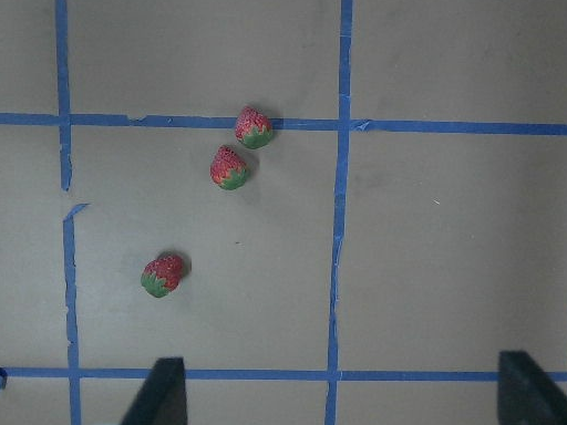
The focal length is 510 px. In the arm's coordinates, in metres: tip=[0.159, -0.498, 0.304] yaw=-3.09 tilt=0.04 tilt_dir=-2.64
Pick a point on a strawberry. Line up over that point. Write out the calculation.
Strawberry: pixel (255, 130)
Spot straight below the gripper: (304, 215)
Offset right in the image ≈ -0.040 m
Offset up in the image ≈ 0.077 m
Image right, in the arm's axes = (cos(yaw), sin(yaw)) = (cos(-3.09), sin(-3.09)) = (-0.999, -0.052)
Image up, in the arm's axes = (-sin(yaw), cos(yaw)) = (0.052, -0.999)
Move = offset right × image right + offset up × image up = -0.040 × (-0.999, -0.052) + 0.077 × (0.052, -0.999) = (0.044, -0.075) m
Goal = tip + move = (0.159, -0.498) + (0.044, -0.075) = (0.203, -0.573) m
Length of the move = √(0.044² + (-0.075)²) = 0.087 m
Lined up before the move (within 0.02 m)? 0.087 ≥ 0.02, so no
